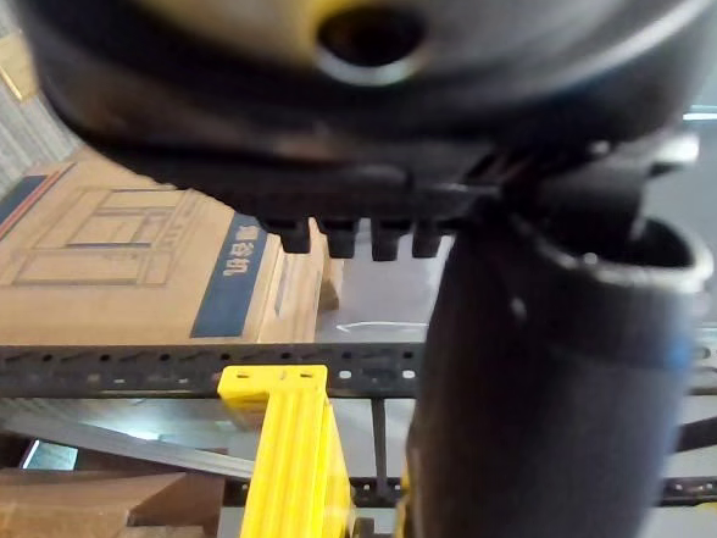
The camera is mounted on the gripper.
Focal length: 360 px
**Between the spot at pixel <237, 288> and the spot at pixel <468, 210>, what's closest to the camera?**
spot at pixel <468, 210>

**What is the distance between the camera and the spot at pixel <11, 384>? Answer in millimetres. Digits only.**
369

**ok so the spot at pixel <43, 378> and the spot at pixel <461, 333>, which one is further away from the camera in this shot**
spot at pixel <43, 378>

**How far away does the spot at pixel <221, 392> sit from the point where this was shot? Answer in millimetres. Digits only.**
340

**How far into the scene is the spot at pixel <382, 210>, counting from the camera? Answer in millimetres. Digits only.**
67

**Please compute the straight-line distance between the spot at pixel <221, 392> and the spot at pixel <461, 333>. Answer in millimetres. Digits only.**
334

